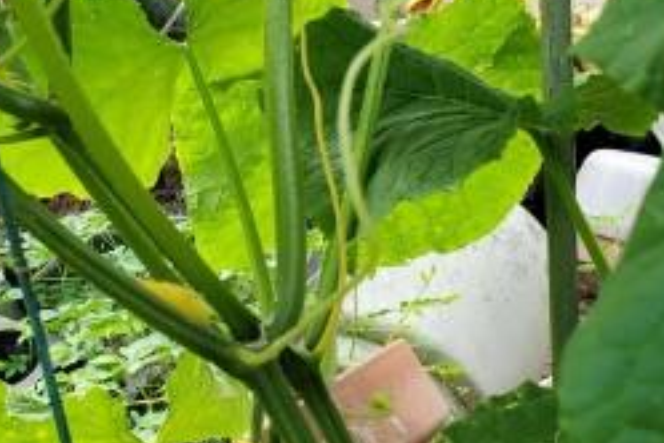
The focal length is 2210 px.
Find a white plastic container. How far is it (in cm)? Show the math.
Pixel: (470, 305)
Endpoints: (345, 308), (548, 305)
Apparent size = sqrt((548 - 345)^2 + (308 - 305)^2) = 203 px
True size ≈ 14.9 cm
Depth = focal length * true size / apparent size = 2210 * 14.9 / 203 = 162.2 cm
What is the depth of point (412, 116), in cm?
83.6
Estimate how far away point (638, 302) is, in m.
0.559
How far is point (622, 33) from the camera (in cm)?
60.0
